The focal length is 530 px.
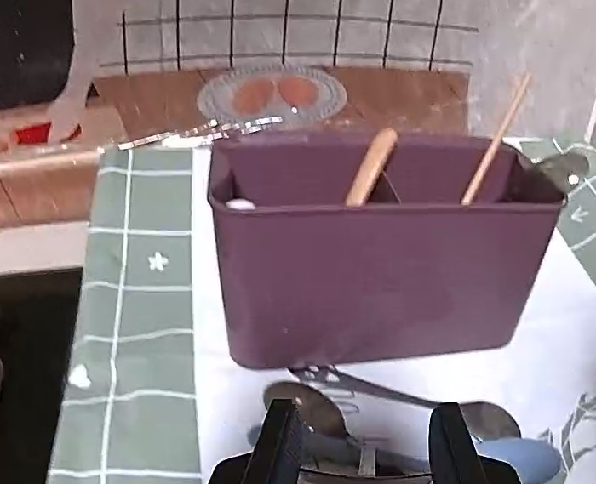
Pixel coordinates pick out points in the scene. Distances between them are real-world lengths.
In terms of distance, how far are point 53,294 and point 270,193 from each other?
0.561ft

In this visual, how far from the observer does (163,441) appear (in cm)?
24.8

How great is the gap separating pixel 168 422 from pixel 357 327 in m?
0.115

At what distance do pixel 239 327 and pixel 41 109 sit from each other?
0.253m

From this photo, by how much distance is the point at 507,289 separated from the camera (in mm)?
283

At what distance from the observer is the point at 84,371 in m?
0.283

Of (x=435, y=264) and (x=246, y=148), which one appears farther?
(x=246, y=148)

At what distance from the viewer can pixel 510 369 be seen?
29.8cm

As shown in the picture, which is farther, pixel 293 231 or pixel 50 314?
pixel 50 314

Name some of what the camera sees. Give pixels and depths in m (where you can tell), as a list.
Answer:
- blue-handled utensil [523,457]
- curved metal spoon [365,481]
- chopstick [495,145]: 0.310 m
- purple utensil holder [378,272]: 0.263 m

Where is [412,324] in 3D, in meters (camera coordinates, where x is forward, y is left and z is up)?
(0.288, -0.064, -0.047)

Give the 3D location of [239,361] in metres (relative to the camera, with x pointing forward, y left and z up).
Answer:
(0.294, 0.034, -0.068)

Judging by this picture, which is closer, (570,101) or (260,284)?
(260,284)

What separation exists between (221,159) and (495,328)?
0.626 ft

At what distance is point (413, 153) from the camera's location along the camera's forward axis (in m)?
0.311

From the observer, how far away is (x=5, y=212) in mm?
405

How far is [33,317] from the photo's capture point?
12.60 inches

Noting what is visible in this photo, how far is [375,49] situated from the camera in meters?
0.397
